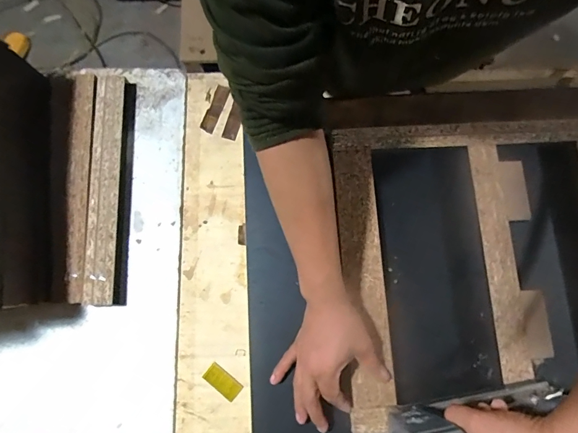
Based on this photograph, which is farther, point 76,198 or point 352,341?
point 76,198

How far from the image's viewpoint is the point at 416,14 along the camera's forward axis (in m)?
0.264

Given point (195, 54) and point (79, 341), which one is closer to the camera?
point (79, 341)

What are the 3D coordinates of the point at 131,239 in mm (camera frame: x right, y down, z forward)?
(-209, 30, 483)

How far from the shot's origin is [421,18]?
10.54 inches

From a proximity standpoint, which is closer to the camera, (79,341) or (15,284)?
(15,284)

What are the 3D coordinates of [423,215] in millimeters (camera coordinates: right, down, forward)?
(178, -1, 484)

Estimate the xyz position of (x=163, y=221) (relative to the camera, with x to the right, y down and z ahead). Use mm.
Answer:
(-169, 6, 492)

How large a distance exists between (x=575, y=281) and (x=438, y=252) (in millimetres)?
178

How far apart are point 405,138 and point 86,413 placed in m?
0.534

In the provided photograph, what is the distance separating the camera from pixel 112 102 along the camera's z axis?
1.669 feet

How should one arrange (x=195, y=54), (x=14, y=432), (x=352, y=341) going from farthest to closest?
(x=195, y=54) > (x=14, y=432) > (x=352, y=341)

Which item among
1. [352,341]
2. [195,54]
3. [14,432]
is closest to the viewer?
[352,341]

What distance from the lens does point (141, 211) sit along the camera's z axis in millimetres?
493

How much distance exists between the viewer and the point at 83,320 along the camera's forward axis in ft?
1.512

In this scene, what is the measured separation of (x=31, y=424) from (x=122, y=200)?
289 mm

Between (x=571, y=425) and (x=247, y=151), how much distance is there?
42.6cm

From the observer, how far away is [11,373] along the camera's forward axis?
448mm

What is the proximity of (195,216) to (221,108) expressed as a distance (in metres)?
0.164

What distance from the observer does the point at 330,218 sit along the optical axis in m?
0.371

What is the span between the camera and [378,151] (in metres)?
0.486

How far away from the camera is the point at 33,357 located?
0.450 meters

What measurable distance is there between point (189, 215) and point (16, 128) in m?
0.224
